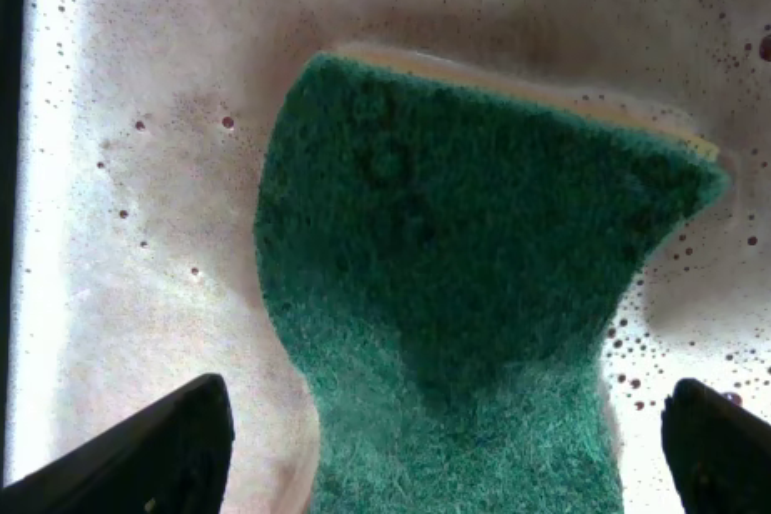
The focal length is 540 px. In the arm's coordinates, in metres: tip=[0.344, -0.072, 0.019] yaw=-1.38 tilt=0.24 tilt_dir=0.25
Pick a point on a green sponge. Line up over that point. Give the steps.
Green sponge: at (468, 211)
Spot straight below the gripper: (443, 406)
Gap right in the image ~ 0.003 m
Gap up in the image ~ 0.036 m
Image right, in the arm's axes = (cos(yaw), sin(yaw)) = (cos(-1.38), sin(-1.38)) = (0.190, -0.982)
Image up, in the arm's axes = (-sin(yaw), cos(yaw)) = (0.982, 0.190)
Move = gap right * image right + gap up * image up = 0.003 * (0.190, -0.982) + 0.036 * (0.982, 0.190) = (0.036, 0.004) m
New position = tip + move = (0.344, -0.072) + (0.036, 0.004) = (0.380, -0.068) m
Distance to move = sqrt(0.036**2 + 0.004**2) = 0.036 m
Lined up before the move (within 0.02 m)? 0.036 >= 0.02, so no
